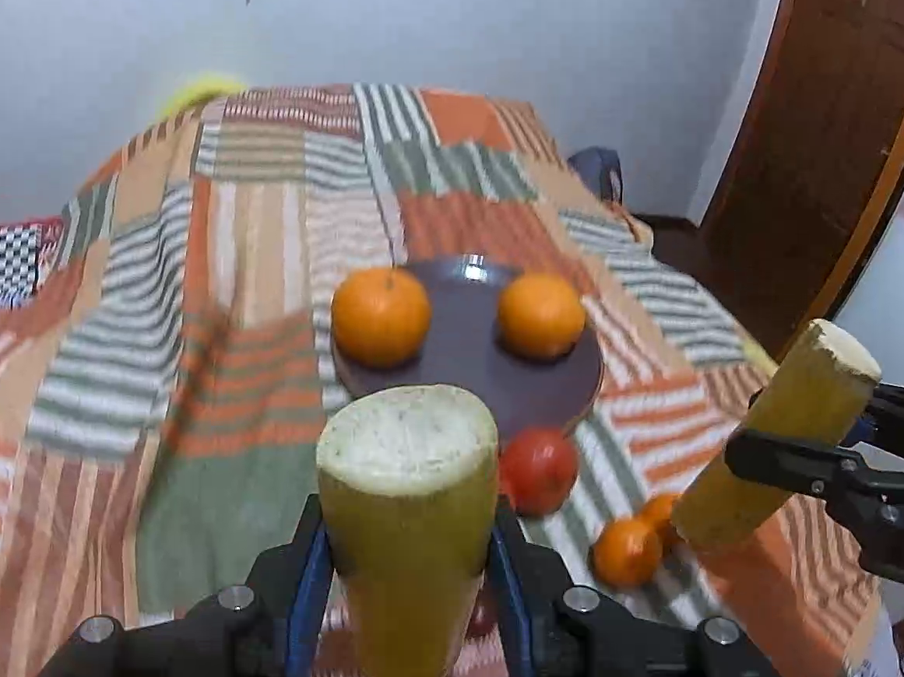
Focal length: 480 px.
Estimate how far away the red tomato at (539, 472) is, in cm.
25.6
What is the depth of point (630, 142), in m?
1.588
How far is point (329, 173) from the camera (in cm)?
48.0
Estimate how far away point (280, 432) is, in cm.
28.0
